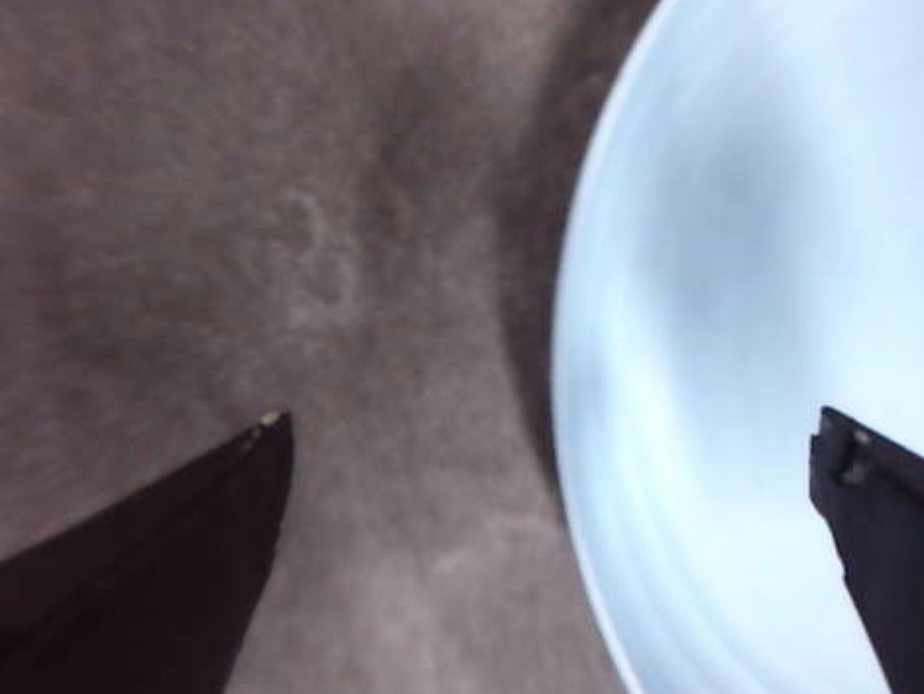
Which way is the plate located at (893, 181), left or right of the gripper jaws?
right
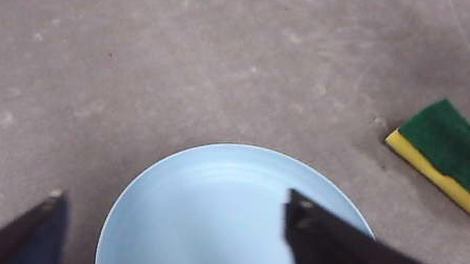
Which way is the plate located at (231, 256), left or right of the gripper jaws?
right
